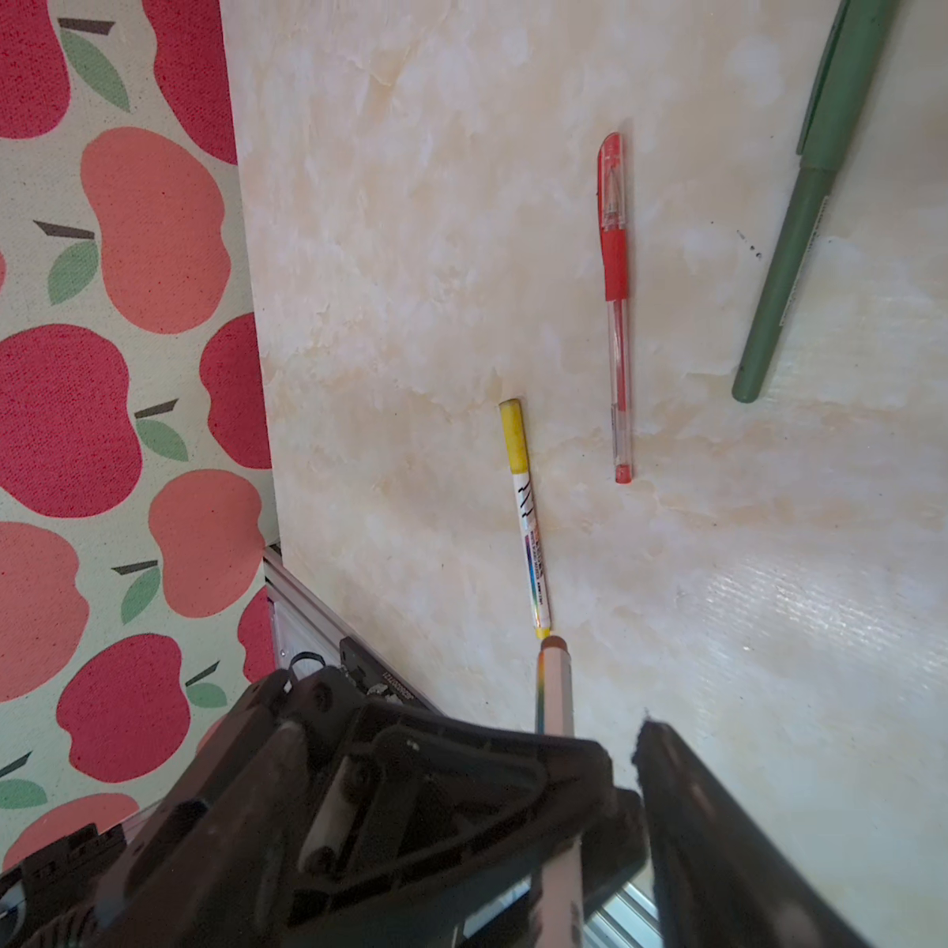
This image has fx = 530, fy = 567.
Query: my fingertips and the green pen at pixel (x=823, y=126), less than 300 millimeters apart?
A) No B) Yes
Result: B
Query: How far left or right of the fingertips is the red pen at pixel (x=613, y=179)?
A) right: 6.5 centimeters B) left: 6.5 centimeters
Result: A
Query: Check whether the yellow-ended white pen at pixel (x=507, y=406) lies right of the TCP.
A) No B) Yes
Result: B
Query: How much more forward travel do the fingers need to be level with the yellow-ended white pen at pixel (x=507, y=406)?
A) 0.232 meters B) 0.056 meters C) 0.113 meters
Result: A
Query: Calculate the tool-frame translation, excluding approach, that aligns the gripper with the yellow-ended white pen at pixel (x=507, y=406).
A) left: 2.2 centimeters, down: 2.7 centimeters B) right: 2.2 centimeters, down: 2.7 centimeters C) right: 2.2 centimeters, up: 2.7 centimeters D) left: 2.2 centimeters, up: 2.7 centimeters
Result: B
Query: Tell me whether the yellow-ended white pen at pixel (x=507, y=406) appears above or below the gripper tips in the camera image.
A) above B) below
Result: A
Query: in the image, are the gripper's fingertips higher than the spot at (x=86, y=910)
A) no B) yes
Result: B
